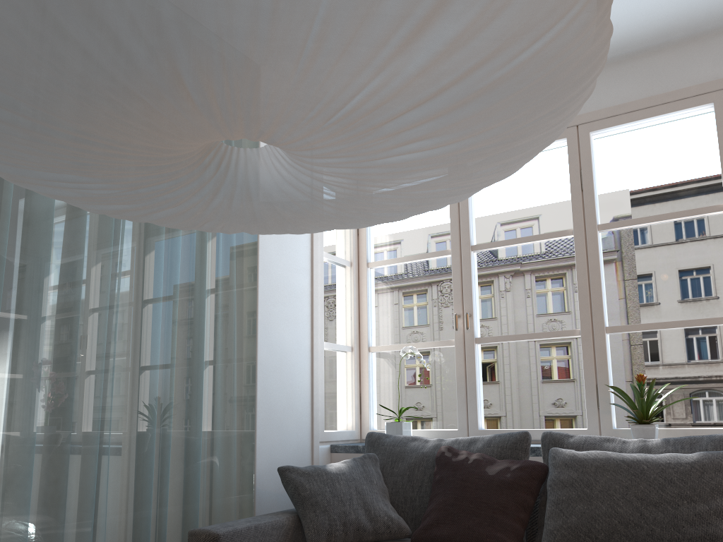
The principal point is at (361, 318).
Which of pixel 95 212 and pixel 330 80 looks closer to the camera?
pixel 330 80

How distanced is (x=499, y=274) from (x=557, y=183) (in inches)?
1344

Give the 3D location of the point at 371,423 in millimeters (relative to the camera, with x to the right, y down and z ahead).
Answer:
(370, 3803, 22570)

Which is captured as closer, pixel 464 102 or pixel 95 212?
pixel 464 102

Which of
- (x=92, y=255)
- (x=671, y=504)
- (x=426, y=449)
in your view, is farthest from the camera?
(x=426, y=449)

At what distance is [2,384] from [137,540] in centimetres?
79

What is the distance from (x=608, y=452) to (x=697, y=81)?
1925 millimetres

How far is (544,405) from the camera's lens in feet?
191

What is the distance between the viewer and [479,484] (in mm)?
2510

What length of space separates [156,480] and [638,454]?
1.85 m

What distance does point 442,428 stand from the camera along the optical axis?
207 feet

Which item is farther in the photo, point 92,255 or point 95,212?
point 92,255

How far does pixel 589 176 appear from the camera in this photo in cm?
325

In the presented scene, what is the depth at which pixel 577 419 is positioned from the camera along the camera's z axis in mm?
56382

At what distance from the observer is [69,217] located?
7.36 feet

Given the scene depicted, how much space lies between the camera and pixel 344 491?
264cm

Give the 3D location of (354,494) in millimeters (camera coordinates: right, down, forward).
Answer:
(-29, 750, 2654)

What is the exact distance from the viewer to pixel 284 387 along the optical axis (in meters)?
3.20

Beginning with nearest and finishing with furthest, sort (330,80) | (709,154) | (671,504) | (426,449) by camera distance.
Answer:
1. (330,80)
2. (671,504)
3. (426,449)
4. (709,154)

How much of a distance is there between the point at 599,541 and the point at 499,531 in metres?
0.36

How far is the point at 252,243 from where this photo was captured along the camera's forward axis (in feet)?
10.1

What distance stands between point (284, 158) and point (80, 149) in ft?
1.31

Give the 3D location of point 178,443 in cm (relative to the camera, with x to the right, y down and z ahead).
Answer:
(-75, 52, 257)
